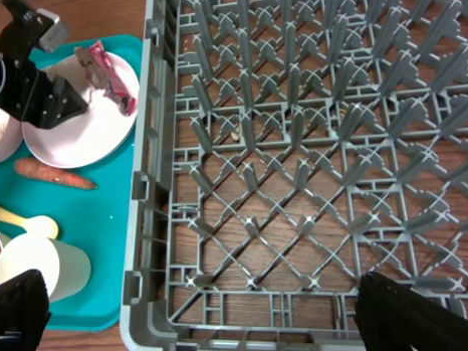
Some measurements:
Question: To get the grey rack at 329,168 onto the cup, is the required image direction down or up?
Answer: Down

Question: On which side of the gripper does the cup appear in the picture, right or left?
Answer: Left

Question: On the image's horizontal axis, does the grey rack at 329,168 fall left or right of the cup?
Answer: Right

